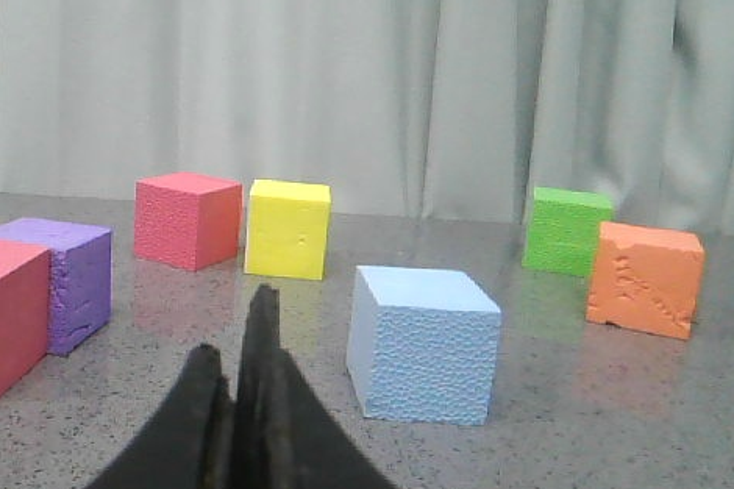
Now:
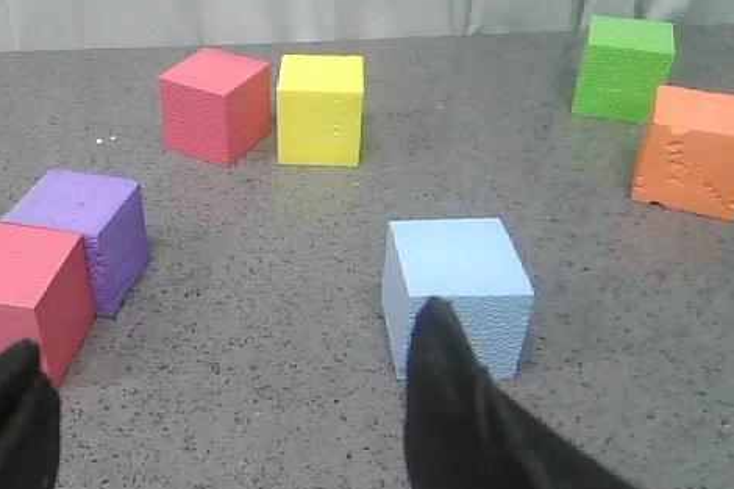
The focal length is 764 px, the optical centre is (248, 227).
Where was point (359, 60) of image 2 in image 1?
[326, 188]
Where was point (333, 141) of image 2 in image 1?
[299, 251]
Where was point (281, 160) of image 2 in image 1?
[247, 270]
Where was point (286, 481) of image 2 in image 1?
hidden
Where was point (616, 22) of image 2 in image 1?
[556, 190]
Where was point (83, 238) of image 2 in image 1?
[51, 251]
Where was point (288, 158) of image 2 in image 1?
[254, 268]
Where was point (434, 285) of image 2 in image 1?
[404, 301]
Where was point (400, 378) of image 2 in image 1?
[367, 416]
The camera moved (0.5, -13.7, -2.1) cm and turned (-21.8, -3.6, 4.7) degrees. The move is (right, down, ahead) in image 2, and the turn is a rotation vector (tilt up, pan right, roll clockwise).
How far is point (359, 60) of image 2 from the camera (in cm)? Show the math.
Same point in image 1: (326, 188)
Lens distortion: small
Without the rotation = (326, 188) rotated by (21.8, 3.6, -4.7) degrees = (369, -136)
Disparity in y = -136 − 60 = -196 px
Pixels from centre = -136 − 227 = -363 px
Depth = (focal length × move down − pixels from centre × move ahead) / disparity = (764 × (-13.7) − (-363) × (-2.1)) / (-196) = (-10466.8 − 762.3) / (-196) = -11229.1 / (-196) = 57.3 cm
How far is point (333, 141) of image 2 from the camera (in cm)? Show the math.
Same point in image 1: (299, 251)
Lens distortion: small
Without the rotation = (299, 251) rotated by (21.8, 3.6, -4.7) degrees = (342, -59)
Disparity in y = -59 − 141 = -200 px
Pixels from centre = -59 − 227 = -286 px
Depth = (focal length × move down − pixels from centre × move ahead) / disparity = (764 × (-13.7) − (-286) × (-2.1)) / (-200) = (-10466.8 − 600.6) / (-200) = -11067.4 / (-200) = 55.3 cm
